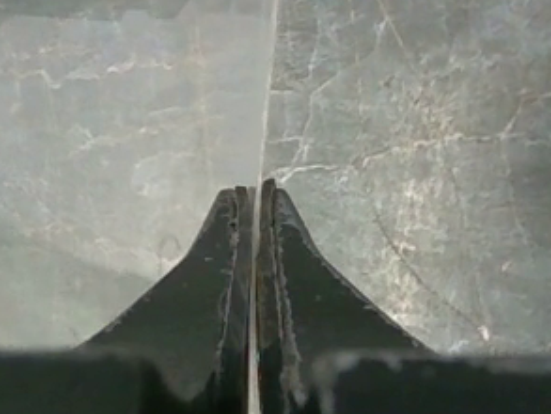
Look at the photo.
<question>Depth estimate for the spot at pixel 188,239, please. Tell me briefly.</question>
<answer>The spot at pixel 188,239 has a depth from the camera of 24.7 cm.</answer>
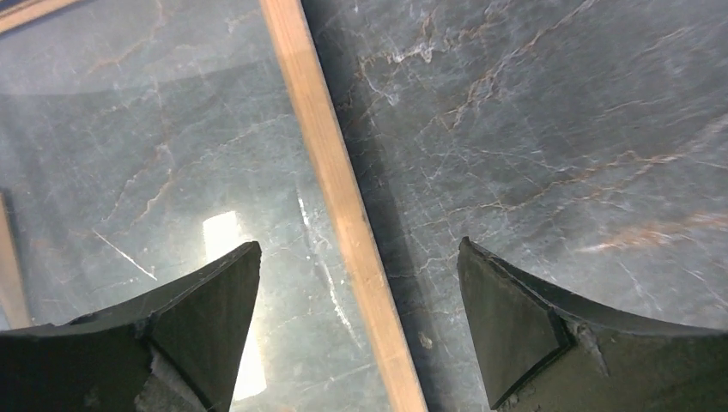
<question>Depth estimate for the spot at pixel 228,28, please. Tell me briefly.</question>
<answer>The spot at pixel 228,28 has a depth from the camera of 20.3 cm.</answer>
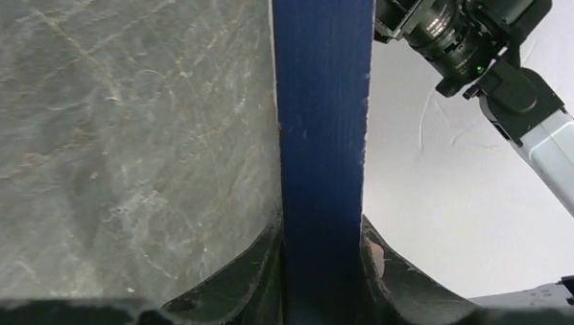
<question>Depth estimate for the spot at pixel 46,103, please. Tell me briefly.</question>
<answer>The spot at pixel 46,103 has a depth from the camera of 17.4 cm.</answer>
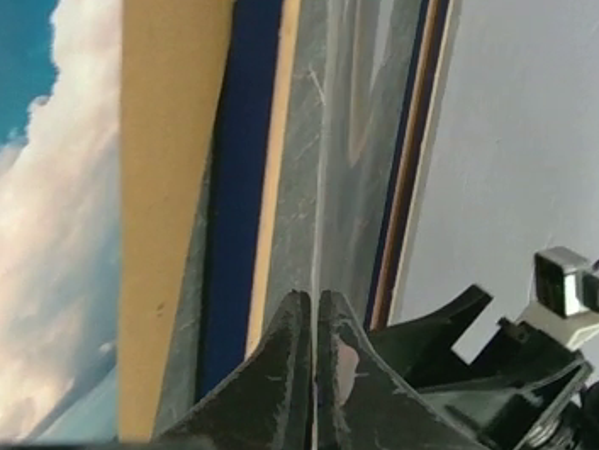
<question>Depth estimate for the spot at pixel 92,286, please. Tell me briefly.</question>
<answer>The spot at pixel 92,286 has a depth from the camera of 21.7 cm.</answer>
